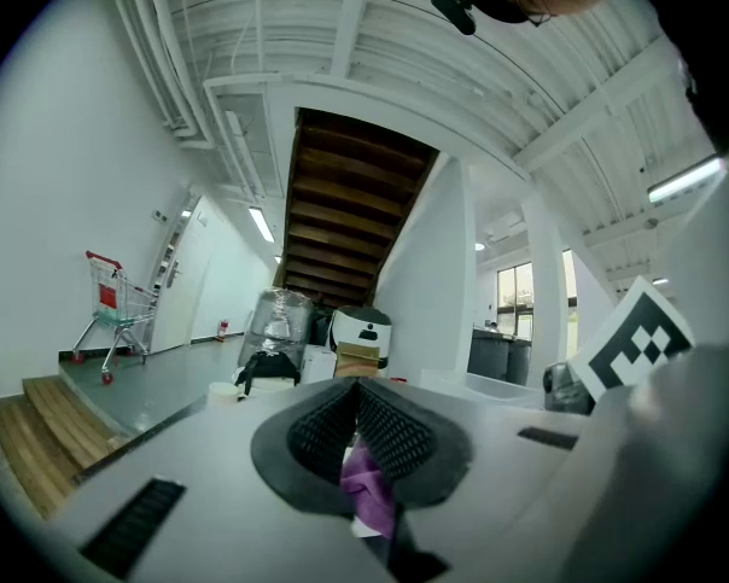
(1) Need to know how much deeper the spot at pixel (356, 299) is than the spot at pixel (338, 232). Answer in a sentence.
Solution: The gap is 0.65 m.
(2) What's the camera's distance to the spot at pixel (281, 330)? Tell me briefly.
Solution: About 1.40 m.
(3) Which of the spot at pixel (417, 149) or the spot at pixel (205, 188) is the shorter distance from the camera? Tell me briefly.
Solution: Closer: the spot at pixel (417, 149)
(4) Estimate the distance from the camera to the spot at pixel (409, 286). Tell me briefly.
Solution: 1.74 m, roughly.
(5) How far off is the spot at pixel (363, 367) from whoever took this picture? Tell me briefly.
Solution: Roughly 1.26 m.
